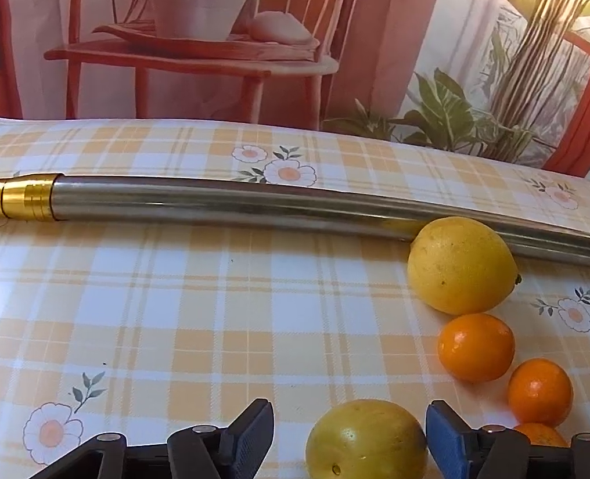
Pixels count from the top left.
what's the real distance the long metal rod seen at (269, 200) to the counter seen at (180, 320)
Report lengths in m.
0.086m
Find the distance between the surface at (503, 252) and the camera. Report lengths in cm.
21.5cm
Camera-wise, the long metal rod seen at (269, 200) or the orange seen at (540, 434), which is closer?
The orange
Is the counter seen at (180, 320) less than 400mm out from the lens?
Yes
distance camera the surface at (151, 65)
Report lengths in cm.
61.2cm
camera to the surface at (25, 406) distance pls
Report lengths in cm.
16.5cm
